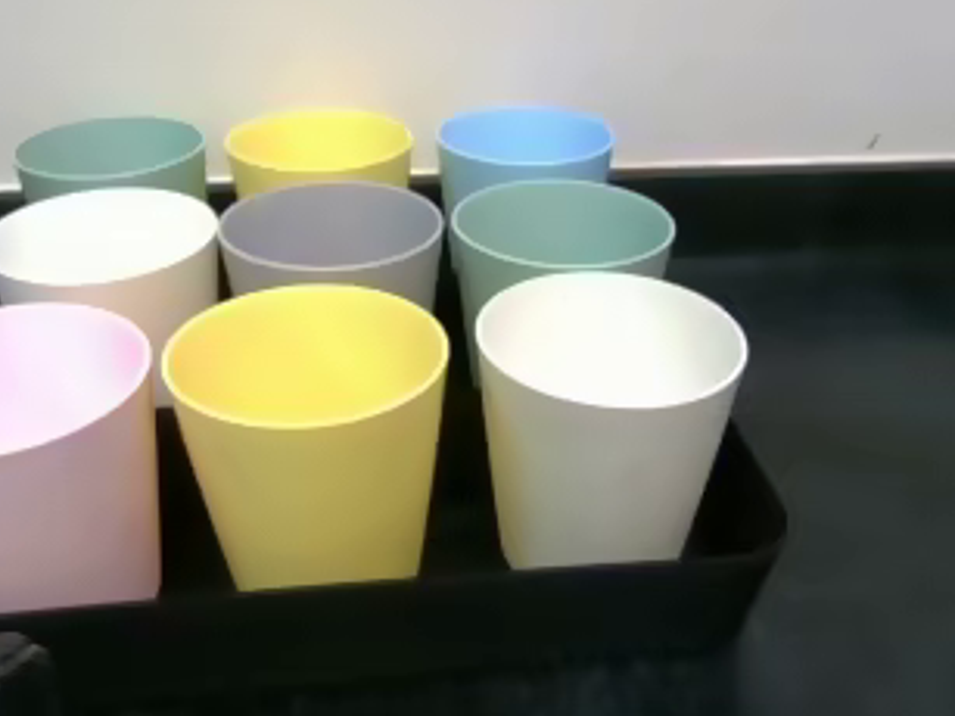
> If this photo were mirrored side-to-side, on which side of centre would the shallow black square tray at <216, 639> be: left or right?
right
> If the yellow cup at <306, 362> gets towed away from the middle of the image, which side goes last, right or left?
right
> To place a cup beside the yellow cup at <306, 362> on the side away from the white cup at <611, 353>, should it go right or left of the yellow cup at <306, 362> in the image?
left
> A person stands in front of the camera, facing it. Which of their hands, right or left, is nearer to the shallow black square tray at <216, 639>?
right
